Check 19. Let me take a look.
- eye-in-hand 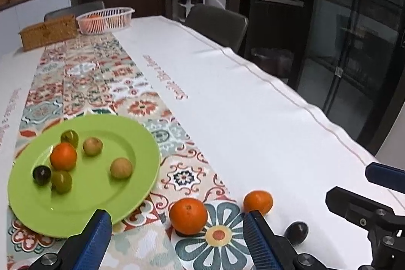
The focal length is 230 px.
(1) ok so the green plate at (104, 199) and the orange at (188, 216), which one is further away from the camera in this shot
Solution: The green plate lies farther out.
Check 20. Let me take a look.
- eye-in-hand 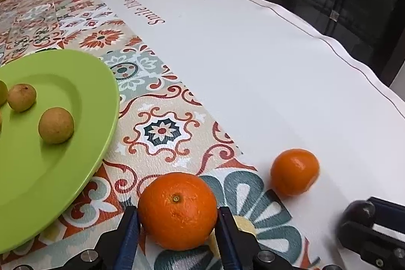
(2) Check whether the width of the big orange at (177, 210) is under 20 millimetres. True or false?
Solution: false
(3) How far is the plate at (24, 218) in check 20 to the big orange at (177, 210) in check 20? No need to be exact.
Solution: Around 95 millimetres.
